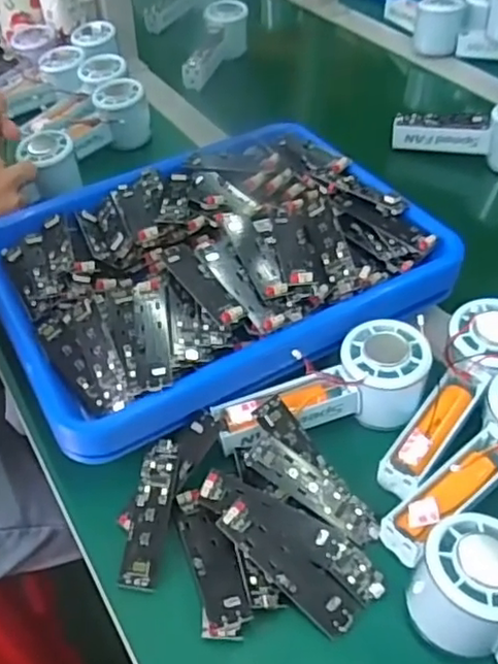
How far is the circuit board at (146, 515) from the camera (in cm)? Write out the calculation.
Edge pixels: (169, 439), (131, 589)
Actual size ≈ 9.8 cm
Apparent size = sqrt((169 - 131)^2 + (589 - 439)^2) = 155 px
Focal length ≈ 650 px
Distance from the camera = focal length * actual size / apparent size = 650 * 9.8 / 155 = 41.1 cm
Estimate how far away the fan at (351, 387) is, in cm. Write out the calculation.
Edge pixels: (211, 408), (428, 375)
Actual size ≈ 15.1 cm
Apparent size = sqrt((428 - 211)^2 + (408 - 375)^2) = 219 px
Distance from the camera = focal length * actual size / apparent size = 650 * 15.1 / 219 = 44.8 cm
